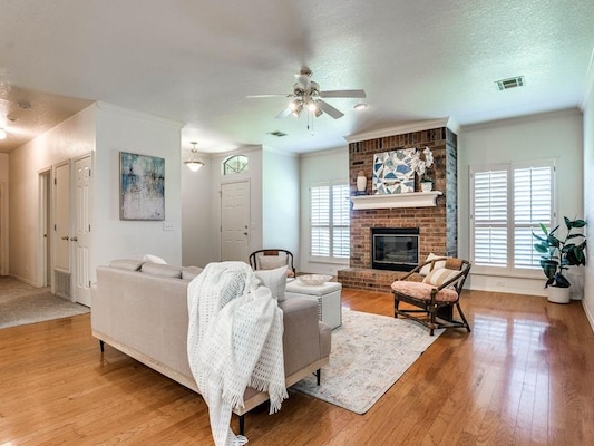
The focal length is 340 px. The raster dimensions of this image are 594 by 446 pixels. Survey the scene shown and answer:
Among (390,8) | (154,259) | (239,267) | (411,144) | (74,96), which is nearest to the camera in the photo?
(239,267)

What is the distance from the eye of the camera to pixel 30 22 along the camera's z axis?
296 cm

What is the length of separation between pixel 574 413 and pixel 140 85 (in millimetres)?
4985

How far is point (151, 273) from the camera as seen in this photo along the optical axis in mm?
2661

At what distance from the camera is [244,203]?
24.7 ft

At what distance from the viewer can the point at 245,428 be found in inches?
77.4

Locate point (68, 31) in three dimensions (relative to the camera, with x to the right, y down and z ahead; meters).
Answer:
(-1.94, -1.63, 3.07)

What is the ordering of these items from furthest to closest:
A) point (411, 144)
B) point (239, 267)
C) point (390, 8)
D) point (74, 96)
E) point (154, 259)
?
point (411, 144), point (74, 96), point (154, 259), point (390, 8), point (239, 267)

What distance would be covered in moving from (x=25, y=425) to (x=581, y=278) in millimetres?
6277

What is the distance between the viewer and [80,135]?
16.7 feet

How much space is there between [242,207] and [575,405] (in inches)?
253

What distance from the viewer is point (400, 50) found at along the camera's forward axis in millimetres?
3259

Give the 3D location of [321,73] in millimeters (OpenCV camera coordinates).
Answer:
(275, -1626, 3733)

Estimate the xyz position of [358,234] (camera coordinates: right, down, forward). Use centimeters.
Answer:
(118, 22, 646)

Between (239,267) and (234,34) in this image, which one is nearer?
(239,267)

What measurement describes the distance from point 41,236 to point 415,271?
645 centimetres

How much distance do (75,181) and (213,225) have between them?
332 centimetres

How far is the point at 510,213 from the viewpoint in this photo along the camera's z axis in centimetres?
525

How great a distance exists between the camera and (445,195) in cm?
538

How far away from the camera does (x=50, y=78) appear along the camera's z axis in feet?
13.2

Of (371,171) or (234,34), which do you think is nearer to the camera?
(234,34)

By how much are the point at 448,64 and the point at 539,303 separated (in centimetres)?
350
